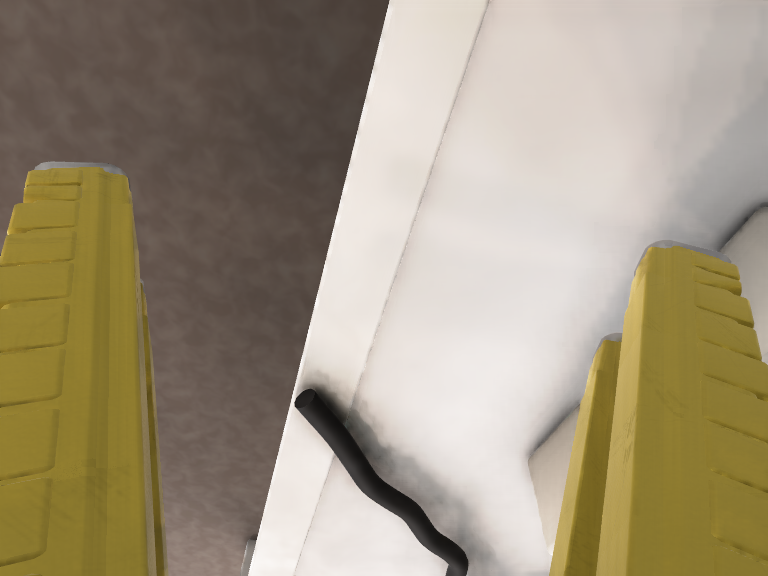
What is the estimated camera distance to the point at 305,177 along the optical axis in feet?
3.319

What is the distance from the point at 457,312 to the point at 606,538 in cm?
16.9

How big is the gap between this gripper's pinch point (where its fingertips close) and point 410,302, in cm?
9.8

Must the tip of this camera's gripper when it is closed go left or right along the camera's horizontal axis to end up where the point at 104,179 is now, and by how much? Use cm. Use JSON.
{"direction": "left", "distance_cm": 6.1}

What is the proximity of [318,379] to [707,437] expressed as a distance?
0.204m

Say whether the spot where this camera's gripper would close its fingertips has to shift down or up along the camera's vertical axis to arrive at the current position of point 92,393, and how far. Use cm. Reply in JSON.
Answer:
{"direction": "down", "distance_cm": 1.8}

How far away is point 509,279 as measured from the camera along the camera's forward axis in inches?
9.27

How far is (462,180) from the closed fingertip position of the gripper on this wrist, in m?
0.079

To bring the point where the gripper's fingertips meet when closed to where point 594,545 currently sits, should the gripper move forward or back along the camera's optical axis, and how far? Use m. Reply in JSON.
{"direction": "back", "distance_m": 0.046}

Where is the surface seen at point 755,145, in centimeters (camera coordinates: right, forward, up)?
(13.2, 19.9, 5.1)

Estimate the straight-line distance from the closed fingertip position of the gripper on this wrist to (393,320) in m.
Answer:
0.105

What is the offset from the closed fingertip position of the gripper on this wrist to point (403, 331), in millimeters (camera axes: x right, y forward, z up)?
(9, 107, -23)

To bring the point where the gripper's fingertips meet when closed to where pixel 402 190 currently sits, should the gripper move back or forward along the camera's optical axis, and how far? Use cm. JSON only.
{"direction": "forward", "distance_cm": 6.4}

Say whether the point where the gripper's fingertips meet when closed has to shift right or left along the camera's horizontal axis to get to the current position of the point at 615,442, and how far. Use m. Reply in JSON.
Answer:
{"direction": "right", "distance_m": 0.039}

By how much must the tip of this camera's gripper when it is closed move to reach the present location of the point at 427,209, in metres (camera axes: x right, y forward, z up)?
(0.017, 0.070, 0.027)

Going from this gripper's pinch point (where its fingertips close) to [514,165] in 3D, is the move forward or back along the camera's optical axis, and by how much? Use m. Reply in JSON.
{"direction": "forward", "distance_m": 0.059}

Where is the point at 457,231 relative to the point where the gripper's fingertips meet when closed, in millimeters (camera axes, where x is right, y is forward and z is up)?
(29, 76, 19)

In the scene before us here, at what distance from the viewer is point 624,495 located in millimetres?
78

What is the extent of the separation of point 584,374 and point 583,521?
6.75 inches

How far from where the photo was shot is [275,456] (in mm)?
1479
